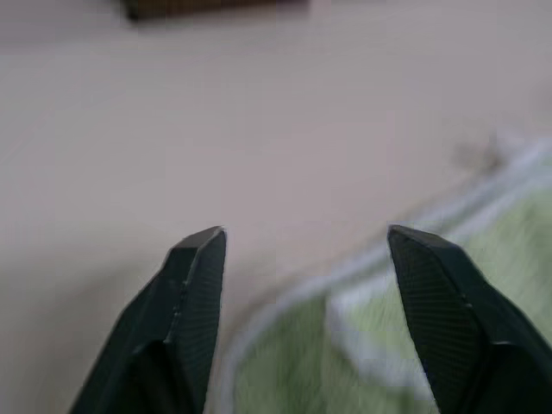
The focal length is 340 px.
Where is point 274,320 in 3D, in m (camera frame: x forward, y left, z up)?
(0.141, 0.001, -0.046)

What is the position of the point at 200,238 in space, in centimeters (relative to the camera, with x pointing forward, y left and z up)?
(8.9, 2.0, -0.8)

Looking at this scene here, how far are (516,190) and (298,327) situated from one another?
17.2 centimetres

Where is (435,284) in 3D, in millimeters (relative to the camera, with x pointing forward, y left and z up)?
(74, -35, -17)

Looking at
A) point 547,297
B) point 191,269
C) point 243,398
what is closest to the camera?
point 191,269

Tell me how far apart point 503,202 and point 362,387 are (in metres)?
0.150

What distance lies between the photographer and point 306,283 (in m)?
0.153

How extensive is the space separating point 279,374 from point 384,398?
0.039 metres

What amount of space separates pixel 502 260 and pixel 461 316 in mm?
136

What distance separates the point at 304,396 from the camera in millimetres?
123

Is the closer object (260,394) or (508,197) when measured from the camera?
(260,394)

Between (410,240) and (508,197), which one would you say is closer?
(410,240)

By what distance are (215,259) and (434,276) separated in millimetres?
53

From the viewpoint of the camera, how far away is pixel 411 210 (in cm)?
19.6

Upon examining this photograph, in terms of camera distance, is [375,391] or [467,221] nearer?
[375,391]

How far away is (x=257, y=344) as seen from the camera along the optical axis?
0.439 ft

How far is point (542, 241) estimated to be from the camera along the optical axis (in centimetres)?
18.5

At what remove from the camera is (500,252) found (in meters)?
0.177

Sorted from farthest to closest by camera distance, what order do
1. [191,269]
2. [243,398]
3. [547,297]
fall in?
[547,297] → [243,398] → [191,269]

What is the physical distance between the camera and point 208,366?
0.075m

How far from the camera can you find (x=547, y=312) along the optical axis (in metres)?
0.158

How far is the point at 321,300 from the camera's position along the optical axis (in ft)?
0.486
